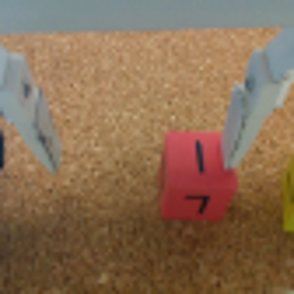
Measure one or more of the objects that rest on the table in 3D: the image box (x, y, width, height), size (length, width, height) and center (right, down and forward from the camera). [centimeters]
1. red cube: [161, 133, 77, 87]; [3.6, 3.1, 4.2]; [2.5, 1.8, 19.6] cm

